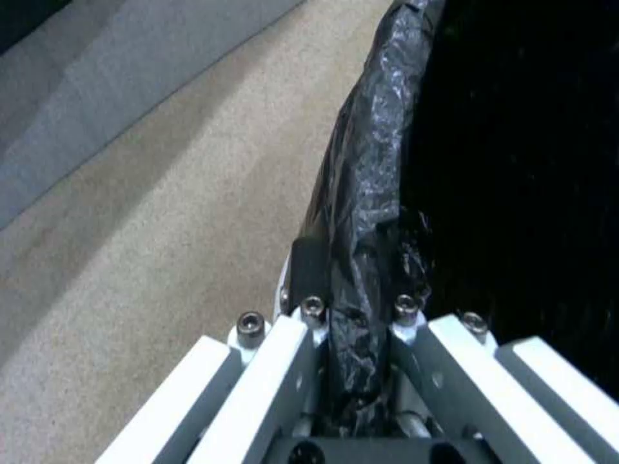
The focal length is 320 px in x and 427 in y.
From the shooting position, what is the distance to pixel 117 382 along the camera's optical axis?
14.56 inches

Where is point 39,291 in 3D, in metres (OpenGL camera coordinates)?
(-0.350, -0.058, -0.404)

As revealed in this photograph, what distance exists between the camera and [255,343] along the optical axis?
0.092m

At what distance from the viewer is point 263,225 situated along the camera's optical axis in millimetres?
454

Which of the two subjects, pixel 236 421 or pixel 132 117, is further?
pixel 132 117

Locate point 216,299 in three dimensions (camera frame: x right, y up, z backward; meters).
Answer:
(-0.121, -0.066, -0.411)

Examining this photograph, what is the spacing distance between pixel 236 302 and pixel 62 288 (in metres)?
0.229

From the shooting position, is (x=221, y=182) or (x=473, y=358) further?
(x=221, y=182)

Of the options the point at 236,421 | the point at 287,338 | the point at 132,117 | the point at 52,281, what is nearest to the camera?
the point at 236,421

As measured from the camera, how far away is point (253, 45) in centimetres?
58.7

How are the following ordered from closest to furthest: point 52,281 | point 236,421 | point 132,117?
point 236,421, point 52,281, point 132,117

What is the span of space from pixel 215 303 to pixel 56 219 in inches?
9.92

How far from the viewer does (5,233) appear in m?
0.431

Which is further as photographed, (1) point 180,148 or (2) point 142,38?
(1) point 180,148

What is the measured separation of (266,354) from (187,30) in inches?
20.27

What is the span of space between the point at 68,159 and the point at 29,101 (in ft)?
0.289

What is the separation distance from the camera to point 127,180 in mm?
470

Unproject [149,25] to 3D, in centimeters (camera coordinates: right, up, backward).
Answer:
(-22.3, 21.8, -43.6)

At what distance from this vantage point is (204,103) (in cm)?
53.1

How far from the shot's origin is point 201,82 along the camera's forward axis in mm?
547

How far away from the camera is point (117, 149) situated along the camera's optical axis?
488mm

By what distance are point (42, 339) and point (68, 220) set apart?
0.417 ft

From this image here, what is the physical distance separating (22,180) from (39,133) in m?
0.058
